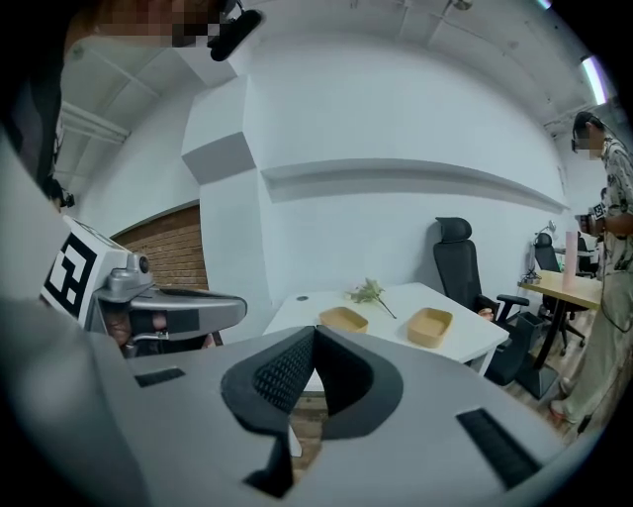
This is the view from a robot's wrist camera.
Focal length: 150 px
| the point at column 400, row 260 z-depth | 35.0 in. |
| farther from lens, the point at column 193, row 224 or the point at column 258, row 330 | The point at column 193, row 224. |
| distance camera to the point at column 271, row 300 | 30.6 in. |
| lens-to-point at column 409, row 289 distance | 29.2 in. |
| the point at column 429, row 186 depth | 32.5 in. |
